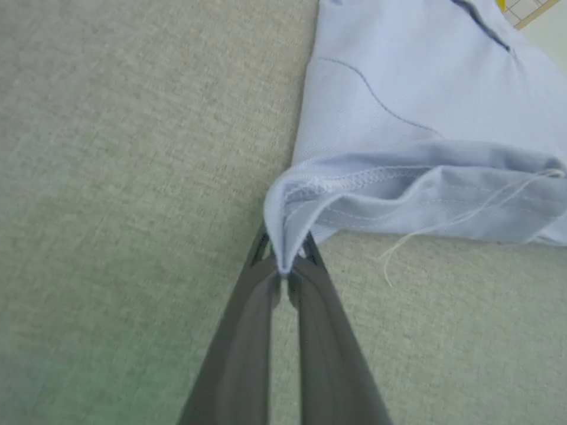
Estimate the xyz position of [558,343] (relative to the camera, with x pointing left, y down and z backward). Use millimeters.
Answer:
(-164, 79, -172)

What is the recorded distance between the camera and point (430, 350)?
13.5cm

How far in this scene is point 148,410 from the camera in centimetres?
9.2

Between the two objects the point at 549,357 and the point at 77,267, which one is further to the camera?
the point at 549,357

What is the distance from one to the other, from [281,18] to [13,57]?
117 mm

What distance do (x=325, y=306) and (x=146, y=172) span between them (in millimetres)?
78

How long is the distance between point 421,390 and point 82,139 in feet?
0.563

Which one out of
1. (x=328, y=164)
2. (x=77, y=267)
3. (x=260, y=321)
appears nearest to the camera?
(x=260, y=321)

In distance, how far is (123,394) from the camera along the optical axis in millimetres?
90

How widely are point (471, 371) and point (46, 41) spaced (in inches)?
9.18

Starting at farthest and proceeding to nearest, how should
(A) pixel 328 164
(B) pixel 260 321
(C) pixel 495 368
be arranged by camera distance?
(C) pixel 495 368 → (A) pixel 328 164 → (B) pixel 260 321

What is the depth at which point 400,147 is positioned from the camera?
0.138m

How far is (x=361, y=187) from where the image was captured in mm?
129

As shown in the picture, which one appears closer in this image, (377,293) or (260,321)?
(260,321)

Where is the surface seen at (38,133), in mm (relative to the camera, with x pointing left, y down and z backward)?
(84, -27, -92)

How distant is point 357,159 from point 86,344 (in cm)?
12.2

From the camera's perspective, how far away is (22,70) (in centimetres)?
9.4

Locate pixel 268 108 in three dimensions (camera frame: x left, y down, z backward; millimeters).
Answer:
(7, -47, -128)

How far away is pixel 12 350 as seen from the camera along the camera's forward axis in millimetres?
81

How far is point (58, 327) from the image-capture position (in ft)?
0.283

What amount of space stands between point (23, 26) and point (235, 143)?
8.9 centimetres

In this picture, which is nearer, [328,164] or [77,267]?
[77,267]

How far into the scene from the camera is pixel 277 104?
130 mm
